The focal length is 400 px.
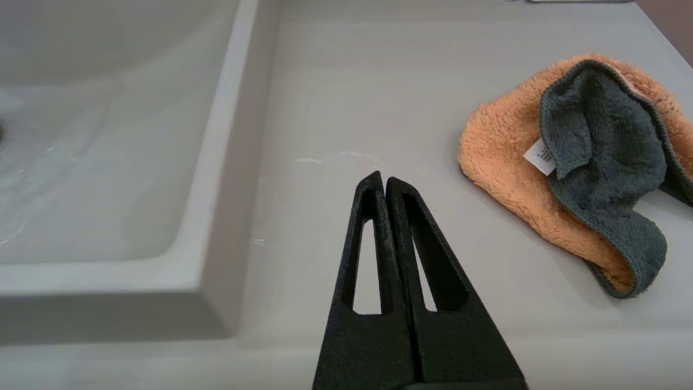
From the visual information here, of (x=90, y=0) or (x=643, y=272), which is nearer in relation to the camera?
(x=643, y=272)

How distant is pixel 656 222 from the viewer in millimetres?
245

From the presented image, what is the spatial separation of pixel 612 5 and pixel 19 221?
0.532 metres

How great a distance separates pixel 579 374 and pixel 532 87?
0.169 meters

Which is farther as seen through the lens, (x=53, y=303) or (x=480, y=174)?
(x=480, y=174)

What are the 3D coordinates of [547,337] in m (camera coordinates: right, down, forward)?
(0.107, 0.076, 0.207)

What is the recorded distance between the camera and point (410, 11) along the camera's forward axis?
1.213 feet

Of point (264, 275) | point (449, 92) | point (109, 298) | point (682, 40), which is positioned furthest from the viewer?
point (682, 40)

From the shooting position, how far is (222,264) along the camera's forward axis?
0.683ft

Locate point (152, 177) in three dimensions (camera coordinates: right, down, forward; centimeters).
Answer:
(-14.9, -1.3, 31.0)

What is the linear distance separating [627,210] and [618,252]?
2.7 centimetres

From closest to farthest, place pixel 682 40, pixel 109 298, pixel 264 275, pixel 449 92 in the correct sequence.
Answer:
pixel 109 298 < pixel 264 275 < pixel 449 92 < pixel 682 40

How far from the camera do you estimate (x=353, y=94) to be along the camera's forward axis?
313 mm

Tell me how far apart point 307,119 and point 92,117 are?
222 millimetres

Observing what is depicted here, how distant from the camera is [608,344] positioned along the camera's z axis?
203 mm

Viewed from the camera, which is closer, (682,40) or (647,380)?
(647,380)

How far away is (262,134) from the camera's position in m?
0.290

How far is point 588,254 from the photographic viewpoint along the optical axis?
22.2 cm

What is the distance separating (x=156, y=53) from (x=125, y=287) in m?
0.282

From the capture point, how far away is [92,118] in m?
0.377

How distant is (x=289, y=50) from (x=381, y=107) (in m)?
0.104

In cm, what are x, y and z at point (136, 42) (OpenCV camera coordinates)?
(-19.7, -14.3, 38.2)

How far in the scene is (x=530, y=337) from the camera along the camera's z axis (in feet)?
0.680
